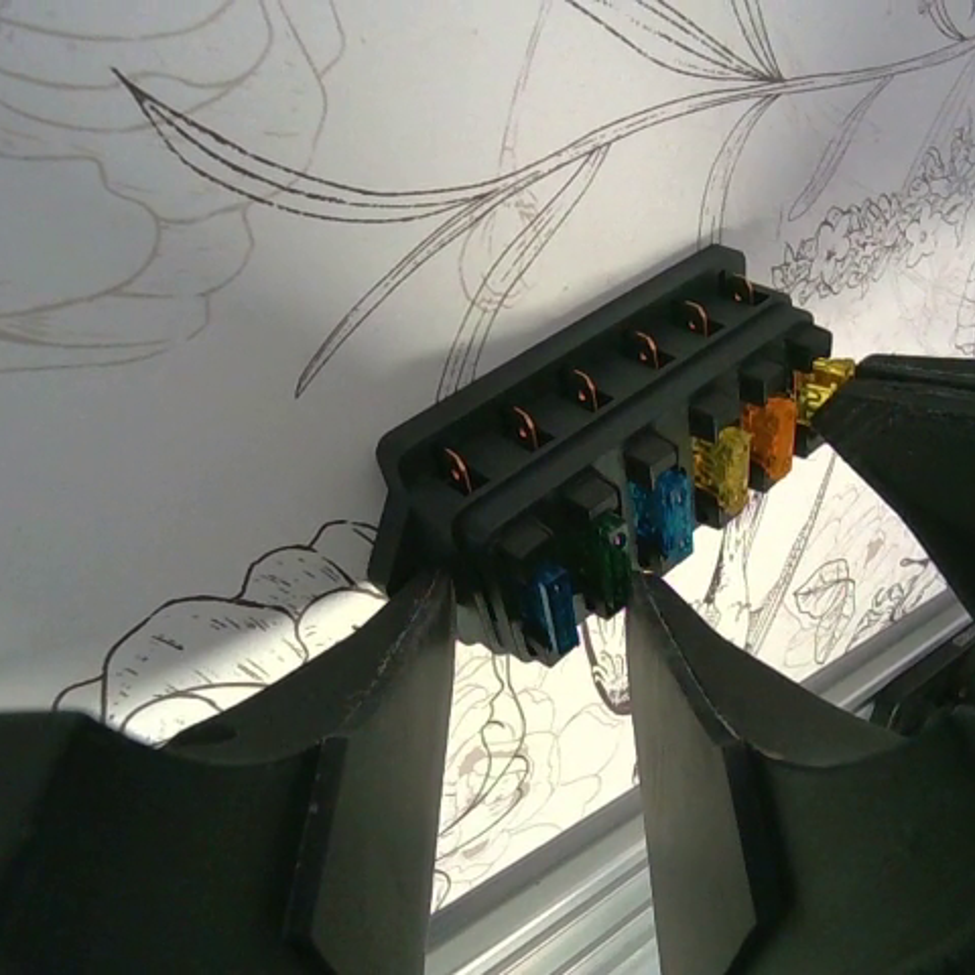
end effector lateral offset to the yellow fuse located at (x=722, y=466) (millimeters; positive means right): +40
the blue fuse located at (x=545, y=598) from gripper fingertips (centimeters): 2
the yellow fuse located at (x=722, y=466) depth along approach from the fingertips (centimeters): 2
